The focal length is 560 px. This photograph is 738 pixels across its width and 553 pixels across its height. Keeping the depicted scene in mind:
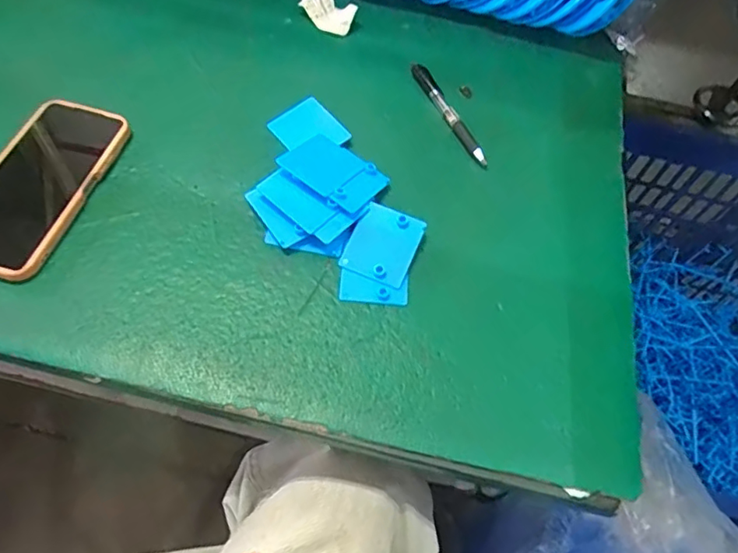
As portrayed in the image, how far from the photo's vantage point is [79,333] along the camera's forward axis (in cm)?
39.2

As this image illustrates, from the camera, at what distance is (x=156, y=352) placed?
1.280ft

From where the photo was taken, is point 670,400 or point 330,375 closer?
point 330,375

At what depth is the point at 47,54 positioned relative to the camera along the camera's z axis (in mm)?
517

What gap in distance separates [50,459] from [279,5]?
93.8cm

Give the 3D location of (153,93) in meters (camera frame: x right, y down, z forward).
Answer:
(-0.206, -0.175, 0.528)

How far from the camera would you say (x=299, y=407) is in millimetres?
383

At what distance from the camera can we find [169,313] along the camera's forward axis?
0.404m

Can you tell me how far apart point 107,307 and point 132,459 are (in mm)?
782

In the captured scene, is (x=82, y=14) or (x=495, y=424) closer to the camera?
(x=495, y=424)

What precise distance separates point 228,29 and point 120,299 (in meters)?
0.304

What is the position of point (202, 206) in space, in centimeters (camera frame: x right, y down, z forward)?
(-13.6, -5.7, 45.1)

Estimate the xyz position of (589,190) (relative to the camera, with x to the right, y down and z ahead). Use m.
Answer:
(0.199, -0.077, 0.500)

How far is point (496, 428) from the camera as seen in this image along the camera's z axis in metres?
0.387

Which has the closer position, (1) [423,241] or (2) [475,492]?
(1) [423,241]

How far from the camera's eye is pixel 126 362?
0.383 meters

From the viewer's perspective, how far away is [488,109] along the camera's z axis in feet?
1.757

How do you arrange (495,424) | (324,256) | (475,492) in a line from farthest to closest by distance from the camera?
(475,492) > (324,256) > (495,424)

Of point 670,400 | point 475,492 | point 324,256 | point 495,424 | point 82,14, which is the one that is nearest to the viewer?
point 495,424

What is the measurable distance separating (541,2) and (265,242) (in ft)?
1.195

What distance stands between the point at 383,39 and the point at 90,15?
28.2cm

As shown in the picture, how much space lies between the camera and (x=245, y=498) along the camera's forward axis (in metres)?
0.464

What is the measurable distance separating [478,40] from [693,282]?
28.07 inches
